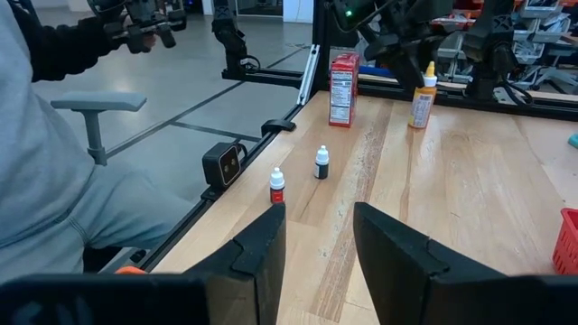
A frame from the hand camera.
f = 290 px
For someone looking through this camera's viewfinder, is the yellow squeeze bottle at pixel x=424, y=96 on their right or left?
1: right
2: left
1
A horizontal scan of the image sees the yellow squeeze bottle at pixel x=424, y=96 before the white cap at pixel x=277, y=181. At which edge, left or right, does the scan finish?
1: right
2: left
2
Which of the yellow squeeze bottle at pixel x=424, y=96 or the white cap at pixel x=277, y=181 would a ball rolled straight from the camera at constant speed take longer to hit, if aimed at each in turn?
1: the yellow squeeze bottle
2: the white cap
1
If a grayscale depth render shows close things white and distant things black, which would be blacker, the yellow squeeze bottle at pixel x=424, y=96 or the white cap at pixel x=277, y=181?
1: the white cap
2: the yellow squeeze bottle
2
